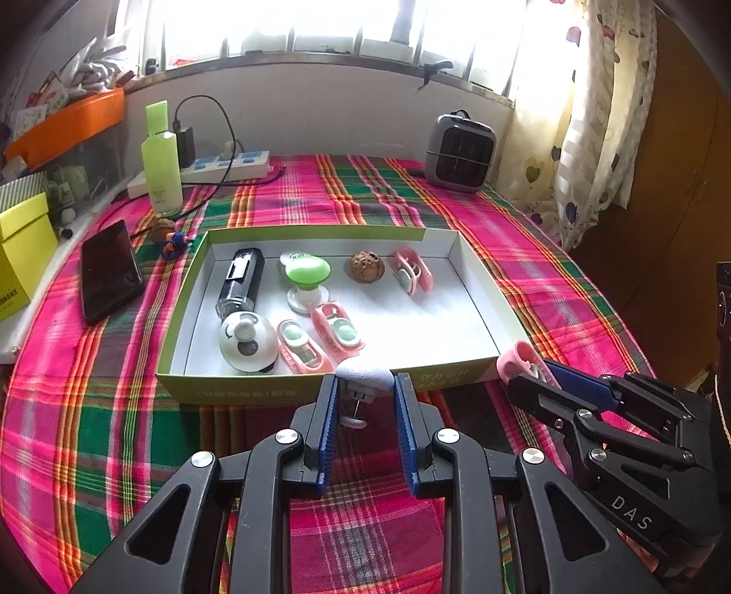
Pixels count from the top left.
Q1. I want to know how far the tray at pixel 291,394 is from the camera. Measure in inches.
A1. 5.9 inches

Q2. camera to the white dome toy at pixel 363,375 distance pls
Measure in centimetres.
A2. 11.1 centimetres

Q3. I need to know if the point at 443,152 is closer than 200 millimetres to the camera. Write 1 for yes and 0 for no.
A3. 0

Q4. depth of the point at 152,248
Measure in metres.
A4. 0.241 metres

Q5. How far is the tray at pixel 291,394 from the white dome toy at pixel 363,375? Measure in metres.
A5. 0.061 metres

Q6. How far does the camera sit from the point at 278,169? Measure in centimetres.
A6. 41.4 centimetres

